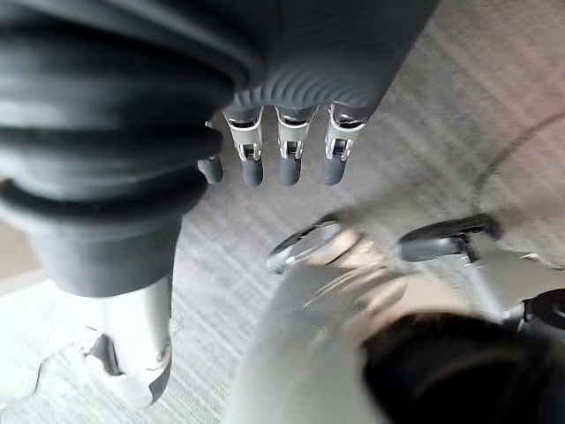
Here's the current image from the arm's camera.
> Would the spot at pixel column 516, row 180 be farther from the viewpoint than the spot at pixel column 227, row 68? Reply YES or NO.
YES.
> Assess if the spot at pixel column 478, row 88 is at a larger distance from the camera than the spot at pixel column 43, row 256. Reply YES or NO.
YES.
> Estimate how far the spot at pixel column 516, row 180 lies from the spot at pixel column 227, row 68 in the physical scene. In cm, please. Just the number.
69.8
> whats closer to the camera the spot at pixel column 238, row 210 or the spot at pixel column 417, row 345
spot at pixel column 417, row 345
